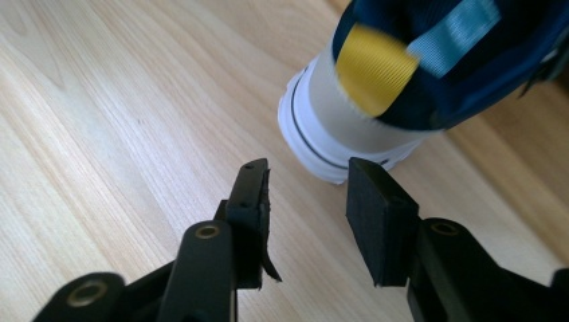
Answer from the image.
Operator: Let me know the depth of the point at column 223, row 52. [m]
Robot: About 0.200 metres
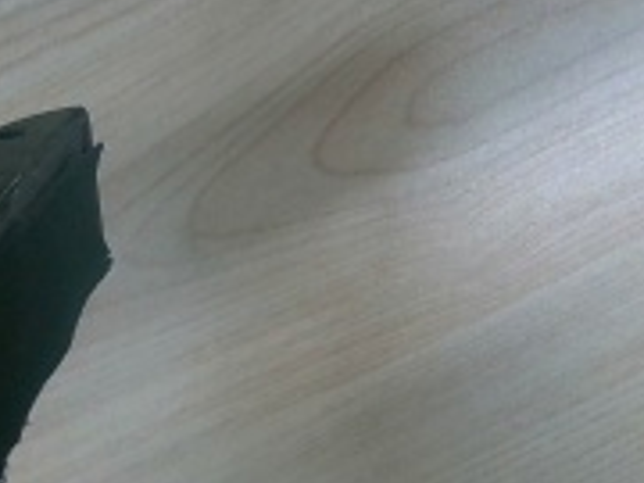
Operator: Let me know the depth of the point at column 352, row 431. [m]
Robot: About 0.178 metres
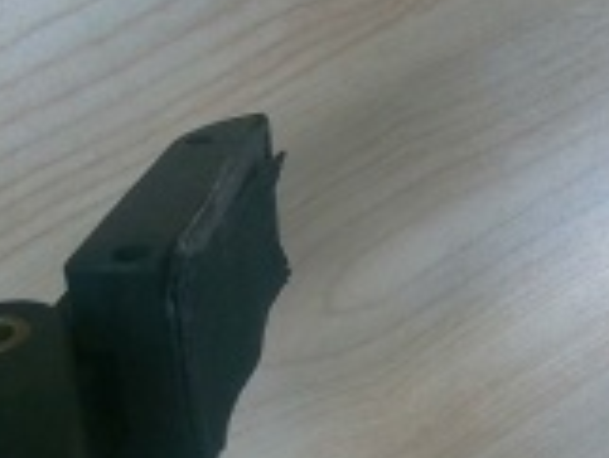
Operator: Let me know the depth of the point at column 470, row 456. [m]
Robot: About 0.186 metres
